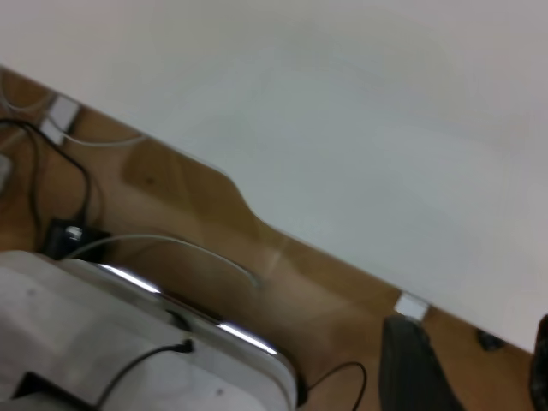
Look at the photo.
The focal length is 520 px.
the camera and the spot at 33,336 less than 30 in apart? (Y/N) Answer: Y
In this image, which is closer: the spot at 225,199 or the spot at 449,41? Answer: spot at 449,41
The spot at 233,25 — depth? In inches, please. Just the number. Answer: 18.2
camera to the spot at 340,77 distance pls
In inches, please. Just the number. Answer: 17.6
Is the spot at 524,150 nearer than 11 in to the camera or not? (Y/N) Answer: N
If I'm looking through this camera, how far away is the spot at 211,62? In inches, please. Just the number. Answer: 18.0
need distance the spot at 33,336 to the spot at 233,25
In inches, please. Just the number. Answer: 12.6
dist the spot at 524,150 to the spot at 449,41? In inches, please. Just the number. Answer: 4.3
